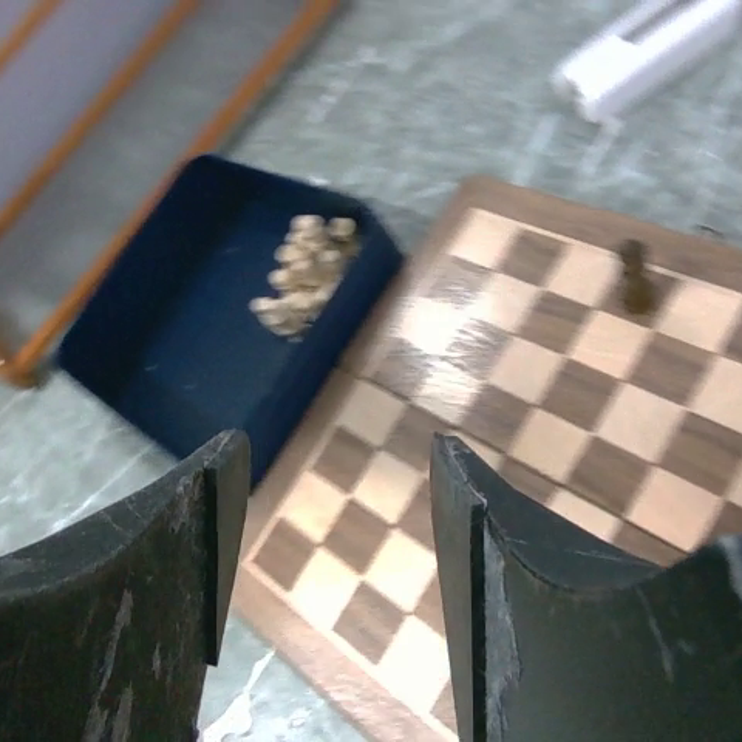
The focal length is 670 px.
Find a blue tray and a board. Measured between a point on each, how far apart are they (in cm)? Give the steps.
Blue tray: pixel (172, 354), depth: about 48.9 cm
Board: pixel (659, 418), depth: about 30.7 cm
Offset across the image: about 27.7 cm
Depth offset = 48.9 - 30.7 = 18.2 cm
Total distance = sqrt(offset across the image^2 + depth offset^2) = sqrt(27.7^2 + 18.2^2) = 33.1 cm
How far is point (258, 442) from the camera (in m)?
0.372
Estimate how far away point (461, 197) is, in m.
0.406
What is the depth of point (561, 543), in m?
0.083
